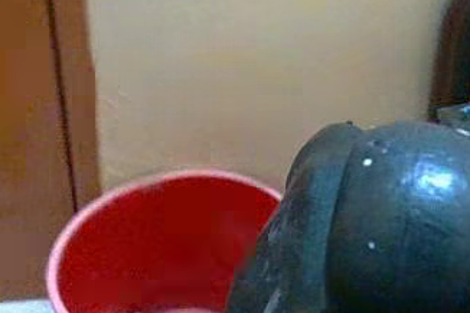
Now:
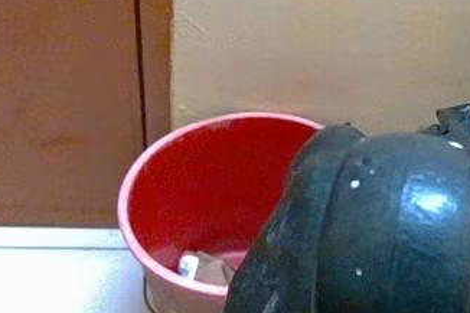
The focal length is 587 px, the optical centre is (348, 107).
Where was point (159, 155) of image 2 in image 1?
[89, 220]
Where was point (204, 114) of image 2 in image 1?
[134, 177]
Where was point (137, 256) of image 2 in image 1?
out of view
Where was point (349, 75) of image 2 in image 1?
[273, 129]
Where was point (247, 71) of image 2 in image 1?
[173, 132]
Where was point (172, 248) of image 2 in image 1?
out of view
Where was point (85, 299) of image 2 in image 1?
out of view
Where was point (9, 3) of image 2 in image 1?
out of view
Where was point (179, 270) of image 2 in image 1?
out of view
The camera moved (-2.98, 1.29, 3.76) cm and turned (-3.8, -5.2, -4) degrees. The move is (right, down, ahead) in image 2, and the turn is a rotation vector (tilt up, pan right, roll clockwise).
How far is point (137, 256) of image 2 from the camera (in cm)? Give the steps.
Match in image 1: out of view, so can't triangulate
Depth by eye ≈ 60.2 cm
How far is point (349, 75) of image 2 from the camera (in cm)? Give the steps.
Match in image 1: (273, 129)
Lens distortion: small
Without the rotation = (273, 129) rotated by (3.8, 5.2, 4) degrees = (327, 87)
Disparity in x = 327 − 349 = -22 px
Pixels from centre = 327 − 348 = -21 px
Depth = (focal length × move right − pixels from centre × move ahead) ÷ disparity = (587 × (-2.98) − (-21) × 3.76) ÷ (-22) = (-1749.26 − (-78.96)) ÷ (-22) = -1670.3 ÷ (-22) = 75.9 cm
